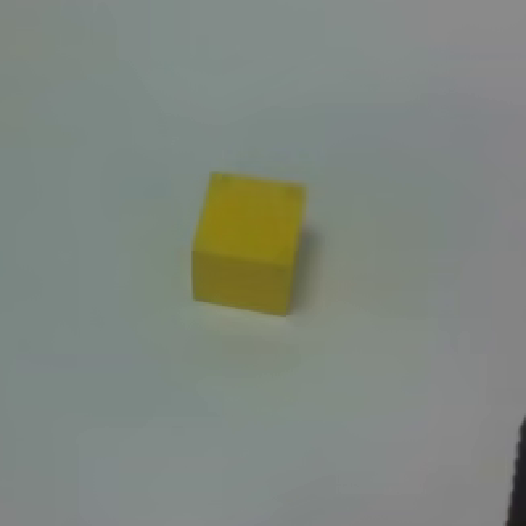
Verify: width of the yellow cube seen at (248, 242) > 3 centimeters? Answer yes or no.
yes

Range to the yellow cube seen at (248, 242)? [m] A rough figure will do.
0.39 meters

